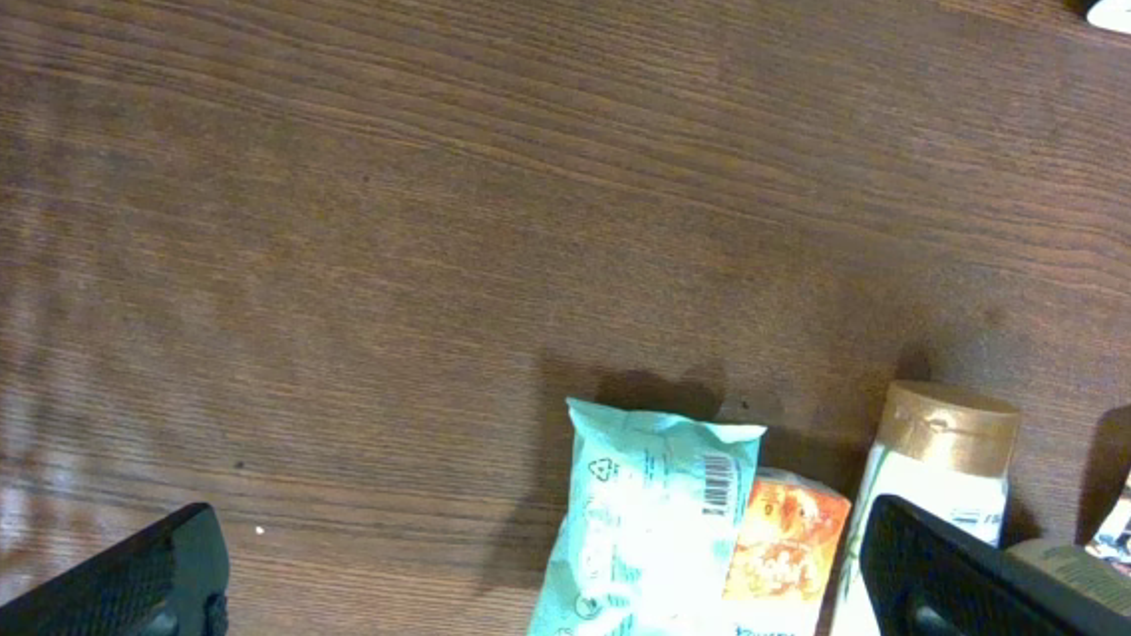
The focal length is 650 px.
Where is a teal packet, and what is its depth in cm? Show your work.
Location: (662, 466)
Edge pixels: (561, 529), (729, 561)
Span in pixels = √((729 − 561)² + (561 − 529)²) = 171 px
Physical span ≈ 6.7 cm
Depth = focal length × physical span ÷ span in pixels = 650 × 6.7 ÷ 171 = 25.5 cm
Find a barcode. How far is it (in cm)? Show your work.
Location: (716, 464)
Edge pixels: (718, 456), (718, 515)
Span in pixels = 515 − 456 = 59 px
Physical span ≈ 2.3 cm
Depth = focal length × physical span ÷ span in pixels = 650 × 2.3 ÷ 59 = 25.3 cm
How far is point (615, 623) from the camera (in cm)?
24.8
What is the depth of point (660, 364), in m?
0.28
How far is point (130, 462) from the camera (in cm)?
25.7
